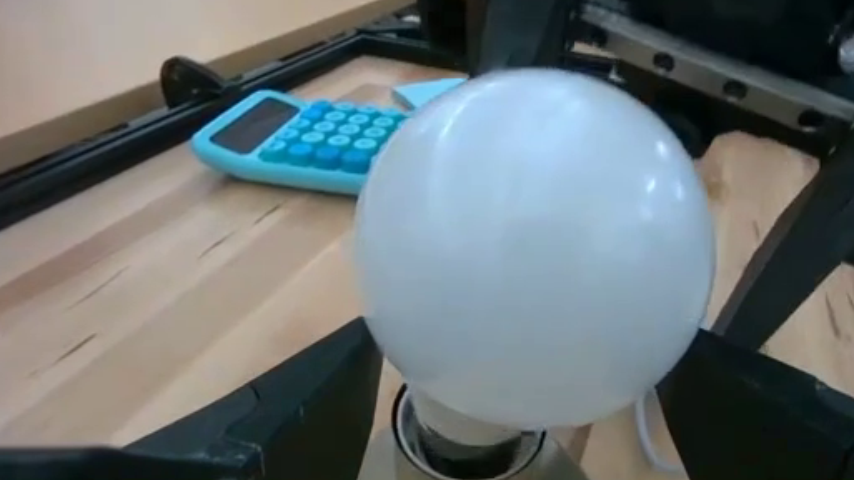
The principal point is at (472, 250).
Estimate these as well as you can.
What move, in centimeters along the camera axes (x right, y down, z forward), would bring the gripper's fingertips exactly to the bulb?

(-0.2, -2.0, -3.8)

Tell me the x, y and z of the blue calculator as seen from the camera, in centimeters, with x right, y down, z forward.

(-12.8, -7.5, 37.7)

